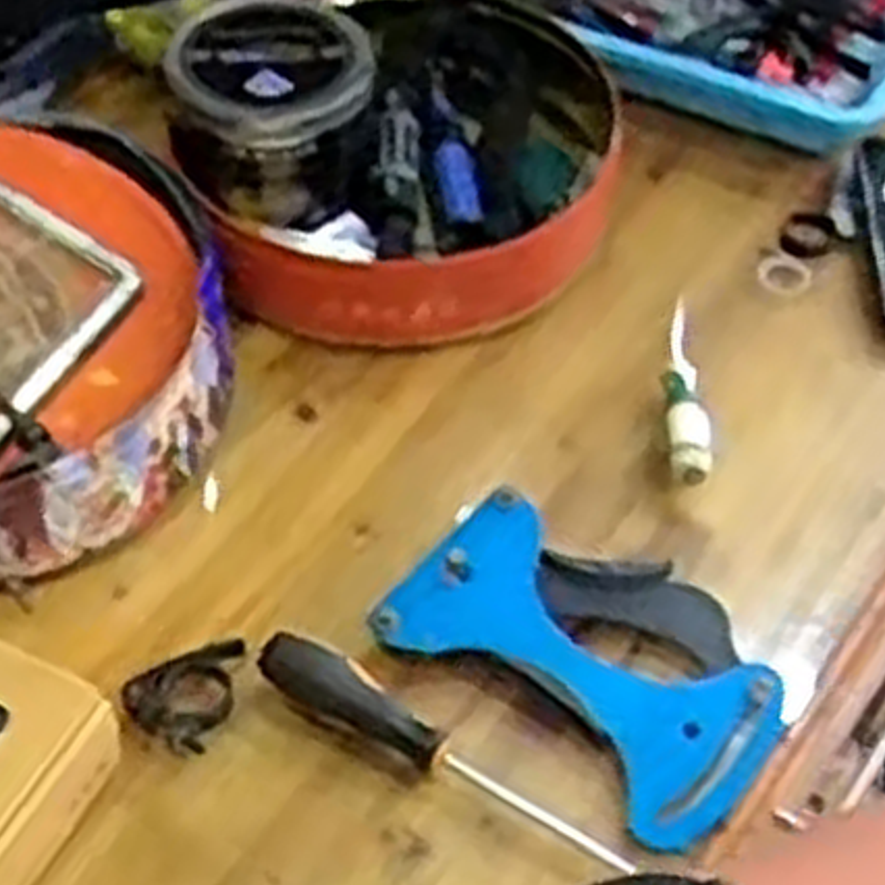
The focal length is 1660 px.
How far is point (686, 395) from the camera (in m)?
0.923
